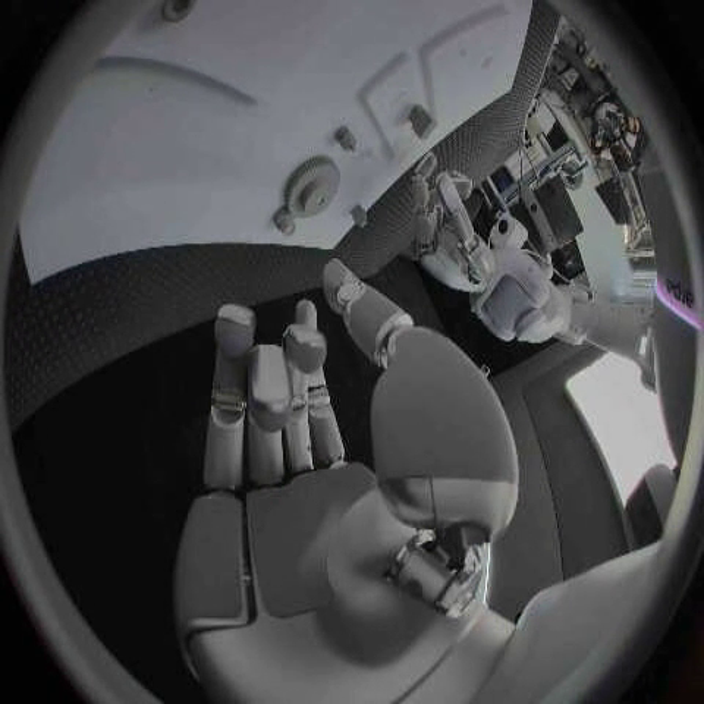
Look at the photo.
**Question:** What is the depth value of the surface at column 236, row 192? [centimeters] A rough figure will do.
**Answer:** 13 cm

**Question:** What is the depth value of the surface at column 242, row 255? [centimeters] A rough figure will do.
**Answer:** 20 cm

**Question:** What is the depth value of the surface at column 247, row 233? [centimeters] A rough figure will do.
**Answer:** 17 cm

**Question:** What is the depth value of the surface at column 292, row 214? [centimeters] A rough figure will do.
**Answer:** 18 cm

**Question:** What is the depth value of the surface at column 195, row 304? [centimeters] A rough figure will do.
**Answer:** 20 cm

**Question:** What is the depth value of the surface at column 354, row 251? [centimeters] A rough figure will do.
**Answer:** 42 cm

